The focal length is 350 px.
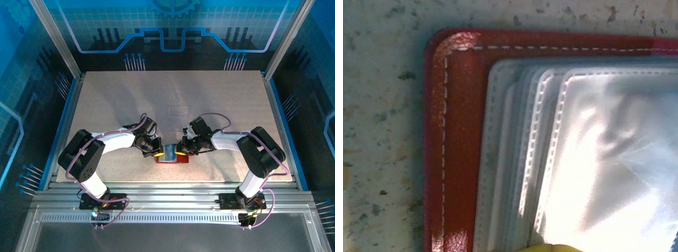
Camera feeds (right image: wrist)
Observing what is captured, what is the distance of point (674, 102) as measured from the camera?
8.4cm

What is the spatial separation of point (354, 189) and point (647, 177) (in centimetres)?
7.2

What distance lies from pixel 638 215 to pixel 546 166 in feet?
0.136

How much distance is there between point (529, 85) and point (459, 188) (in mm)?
27

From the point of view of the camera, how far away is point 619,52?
0.080 metres

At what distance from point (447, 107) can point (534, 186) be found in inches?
1.06

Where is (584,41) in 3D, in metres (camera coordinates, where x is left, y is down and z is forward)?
(-0.016, -0.018, 0.075)

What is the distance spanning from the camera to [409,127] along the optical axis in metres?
0.072

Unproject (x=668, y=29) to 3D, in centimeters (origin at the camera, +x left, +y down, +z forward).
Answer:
(-4.3, -2.6, 9.2)

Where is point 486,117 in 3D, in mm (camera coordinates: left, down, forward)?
(5, -2, 72)

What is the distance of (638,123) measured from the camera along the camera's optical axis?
8.3 centimetres

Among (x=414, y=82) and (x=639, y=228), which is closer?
(x=414, y=82)

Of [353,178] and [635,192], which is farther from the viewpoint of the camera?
[635,192]

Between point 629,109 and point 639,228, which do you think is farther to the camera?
point 639,228

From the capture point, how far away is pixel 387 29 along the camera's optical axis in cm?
6.2

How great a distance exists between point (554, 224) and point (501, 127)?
31 millimetres

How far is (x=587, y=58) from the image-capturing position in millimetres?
76

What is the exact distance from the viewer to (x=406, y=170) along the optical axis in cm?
7.5

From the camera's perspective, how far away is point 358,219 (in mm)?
76

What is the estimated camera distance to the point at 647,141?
0.286ft
